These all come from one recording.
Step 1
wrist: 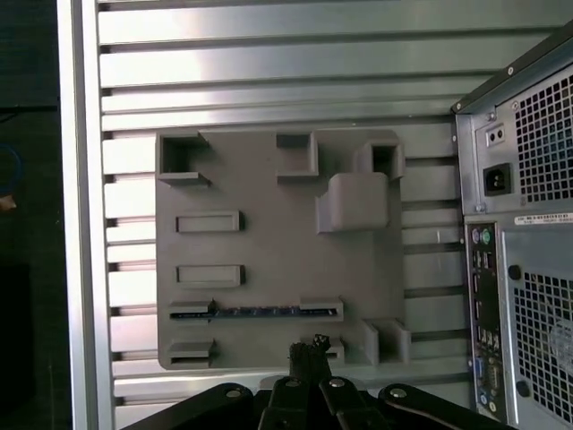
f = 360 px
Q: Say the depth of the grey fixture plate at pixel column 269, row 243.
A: ~12.2 in
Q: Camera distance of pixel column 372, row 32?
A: ~12.8 in
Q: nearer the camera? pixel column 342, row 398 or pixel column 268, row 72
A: pixel column 342, row 398
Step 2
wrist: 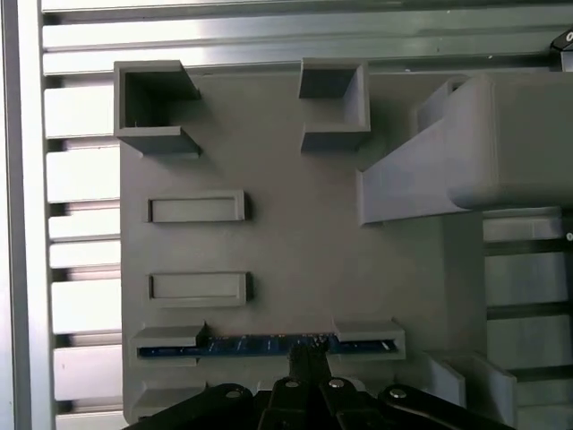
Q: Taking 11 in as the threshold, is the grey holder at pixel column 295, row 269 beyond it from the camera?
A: no
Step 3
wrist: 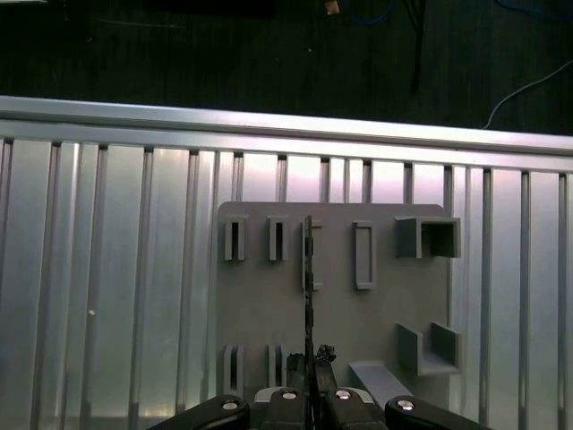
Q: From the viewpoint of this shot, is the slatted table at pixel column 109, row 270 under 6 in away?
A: no
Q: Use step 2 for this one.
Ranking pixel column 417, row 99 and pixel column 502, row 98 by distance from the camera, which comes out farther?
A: pixel column 417, row 99
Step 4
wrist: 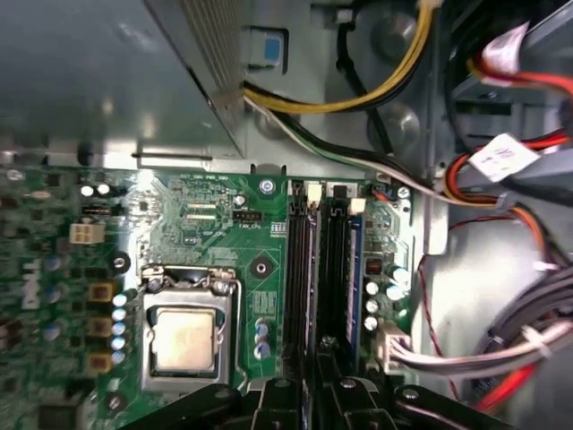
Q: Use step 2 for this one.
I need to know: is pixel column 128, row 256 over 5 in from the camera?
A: yes
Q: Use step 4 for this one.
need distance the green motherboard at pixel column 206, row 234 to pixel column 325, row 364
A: ~3.9 in
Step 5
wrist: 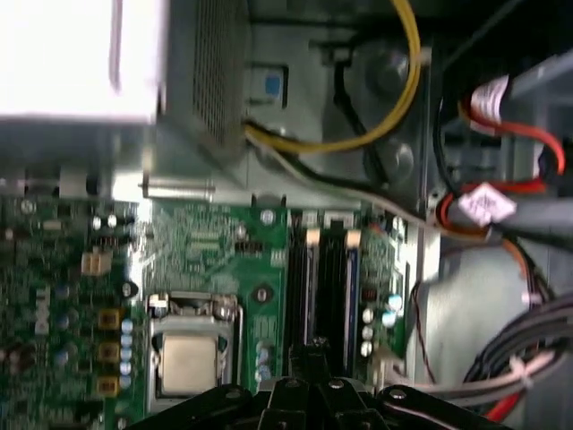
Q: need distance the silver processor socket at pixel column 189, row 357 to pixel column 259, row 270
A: ~2.4 in
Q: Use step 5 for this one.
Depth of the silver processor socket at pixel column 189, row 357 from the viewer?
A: ~7.6 in
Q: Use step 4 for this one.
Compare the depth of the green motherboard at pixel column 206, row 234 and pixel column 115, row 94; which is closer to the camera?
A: pixel column 115, row 94
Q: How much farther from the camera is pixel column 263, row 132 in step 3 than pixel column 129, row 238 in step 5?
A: 5.1 in
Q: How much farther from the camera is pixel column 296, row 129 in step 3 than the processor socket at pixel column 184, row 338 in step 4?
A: 5.5 in
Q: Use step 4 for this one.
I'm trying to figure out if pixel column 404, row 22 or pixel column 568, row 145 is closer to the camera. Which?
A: pixel column 568, row 145
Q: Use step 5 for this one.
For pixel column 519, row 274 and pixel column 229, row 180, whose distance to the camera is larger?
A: pixel column 519, row 274
